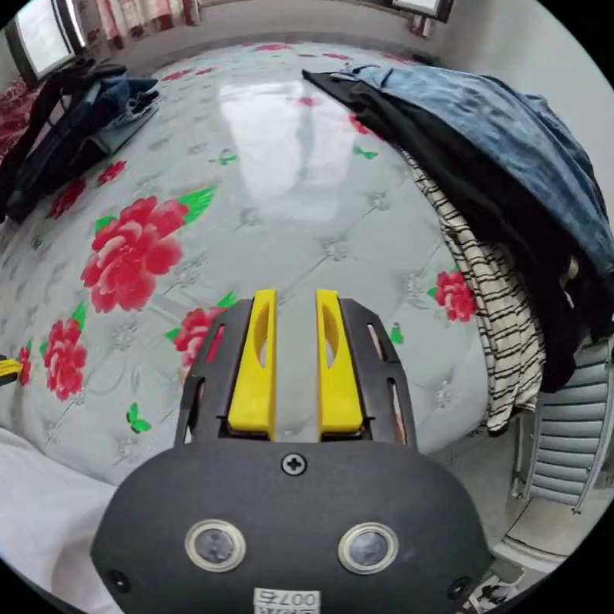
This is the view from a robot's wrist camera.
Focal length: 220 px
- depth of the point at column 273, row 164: 28 cm
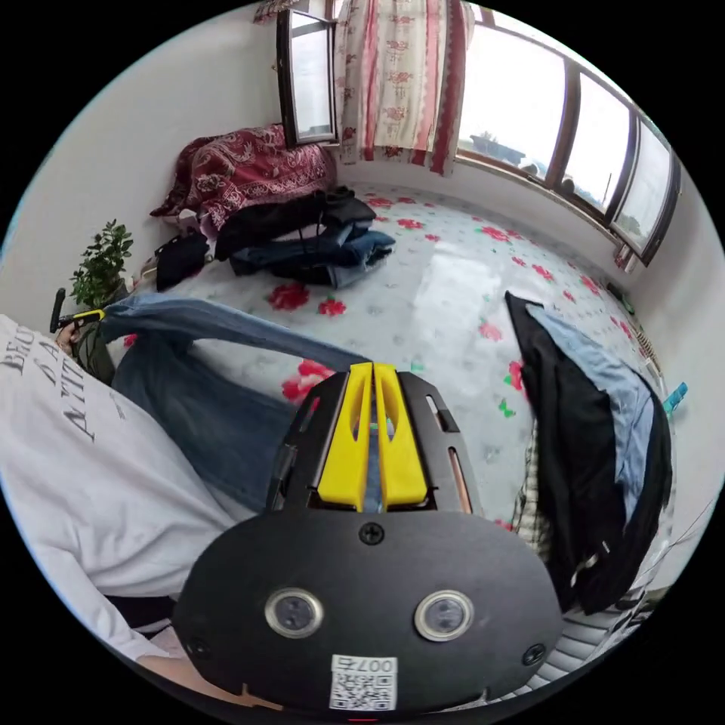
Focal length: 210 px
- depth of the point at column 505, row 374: 44 cm
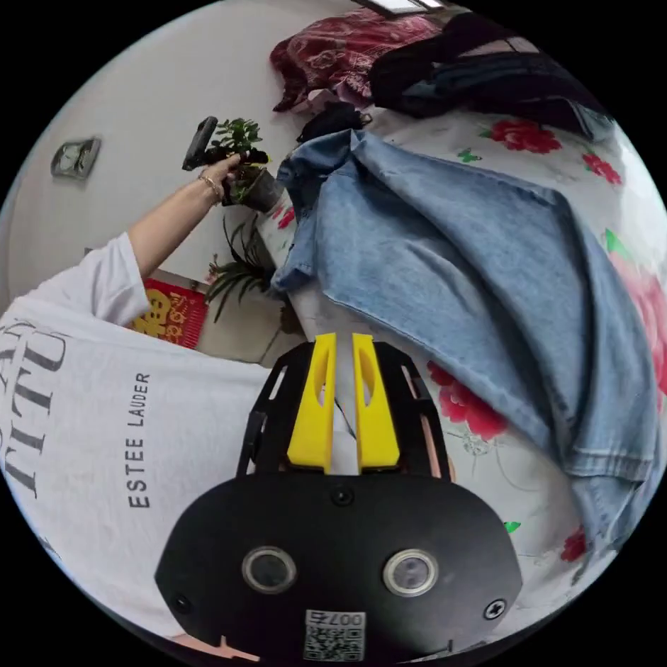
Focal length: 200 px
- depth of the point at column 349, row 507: 4 cm
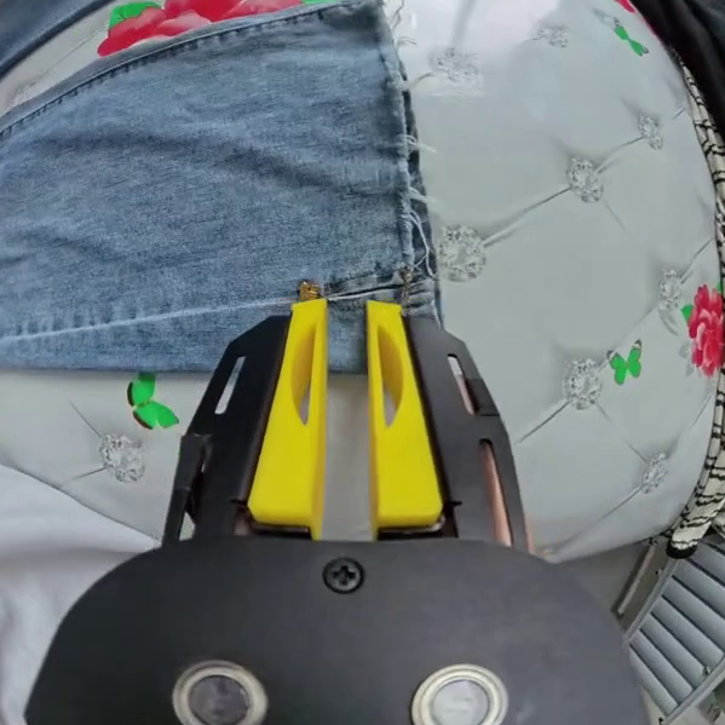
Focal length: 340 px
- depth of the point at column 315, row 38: 14 cm
